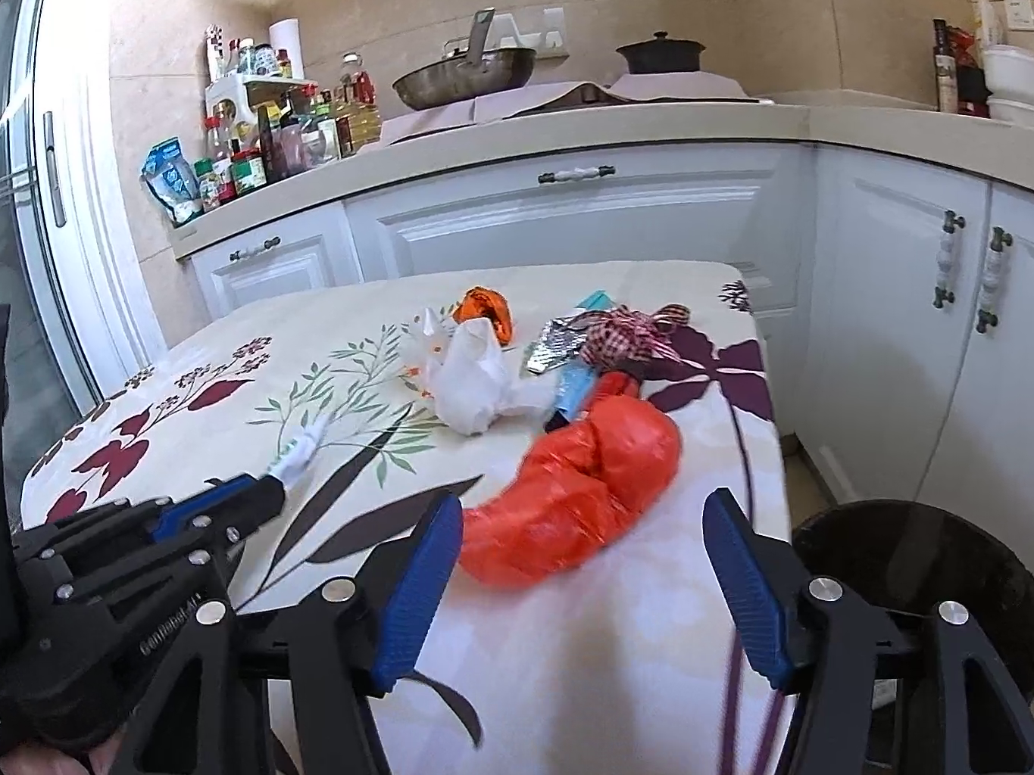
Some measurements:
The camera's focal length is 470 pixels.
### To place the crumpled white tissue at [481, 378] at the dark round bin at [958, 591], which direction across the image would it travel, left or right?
right

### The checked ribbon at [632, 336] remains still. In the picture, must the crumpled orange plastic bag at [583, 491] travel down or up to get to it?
up

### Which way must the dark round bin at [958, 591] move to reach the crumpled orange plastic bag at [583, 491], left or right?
left

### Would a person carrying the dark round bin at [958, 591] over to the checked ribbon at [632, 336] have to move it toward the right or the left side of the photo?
left

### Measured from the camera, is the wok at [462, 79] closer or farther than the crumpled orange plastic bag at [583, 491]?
farther

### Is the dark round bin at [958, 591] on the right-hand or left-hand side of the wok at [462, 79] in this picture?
right

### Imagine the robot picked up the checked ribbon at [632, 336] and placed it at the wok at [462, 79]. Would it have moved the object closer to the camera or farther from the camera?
farther

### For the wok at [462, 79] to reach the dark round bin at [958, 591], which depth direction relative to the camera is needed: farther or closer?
closer

